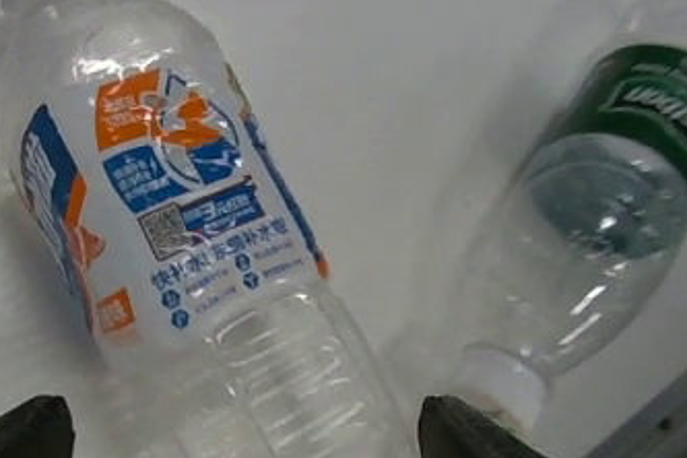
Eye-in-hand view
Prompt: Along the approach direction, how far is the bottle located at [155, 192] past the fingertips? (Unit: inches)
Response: Around 2.8 in.

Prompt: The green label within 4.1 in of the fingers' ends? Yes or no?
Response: No.

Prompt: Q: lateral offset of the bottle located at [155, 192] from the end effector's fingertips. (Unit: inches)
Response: 0.9 in left.

